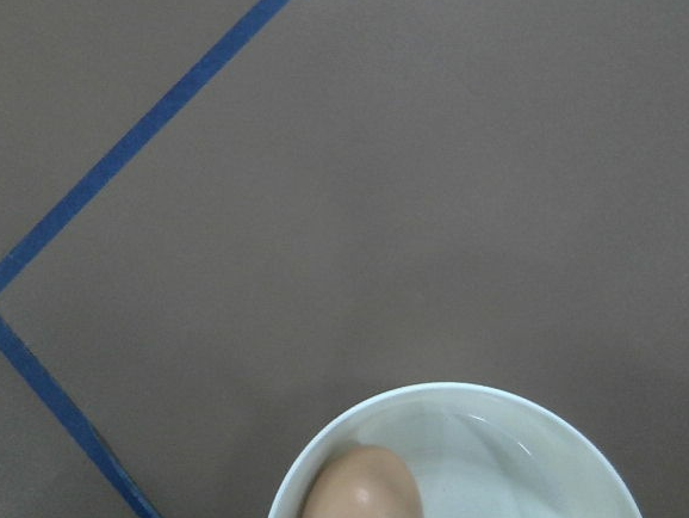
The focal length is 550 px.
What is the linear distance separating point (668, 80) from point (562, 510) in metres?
0.174

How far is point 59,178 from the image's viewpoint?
0.247m

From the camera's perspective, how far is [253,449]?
0.748ft

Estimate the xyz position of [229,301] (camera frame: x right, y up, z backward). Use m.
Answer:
(-0.049, -0.018, -0.235)

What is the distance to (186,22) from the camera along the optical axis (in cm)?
24.8

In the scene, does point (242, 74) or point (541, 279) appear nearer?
point (541, 279)

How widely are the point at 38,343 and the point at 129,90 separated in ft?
0.387

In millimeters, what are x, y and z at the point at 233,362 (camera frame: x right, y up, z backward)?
(-46, -43, -232)

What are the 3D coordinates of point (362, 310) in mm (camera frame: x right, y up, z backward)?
(8, -21, -228)

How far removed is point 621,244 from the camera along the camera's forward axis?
219 millimetres

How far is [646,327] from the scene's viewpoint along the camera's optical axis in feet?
0.707

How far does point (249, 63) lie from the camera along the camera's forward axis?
0.243 metres

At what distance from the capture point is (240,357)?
23.2cm

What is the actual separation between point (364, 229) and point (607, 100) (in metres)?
0.112

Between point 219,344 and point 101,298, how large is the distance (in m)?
0.056

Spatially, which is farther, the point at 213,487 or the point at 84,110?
the point at 84,110

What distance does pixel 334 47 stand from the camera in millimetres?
239

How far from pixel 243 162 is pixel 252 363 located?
0.085 m

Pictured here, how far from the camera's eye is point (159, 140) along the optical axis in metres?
0.244

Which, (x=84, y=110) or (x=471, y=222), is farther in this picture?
(x=84, y=110)

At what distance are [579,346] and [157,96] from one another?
8.15 inches
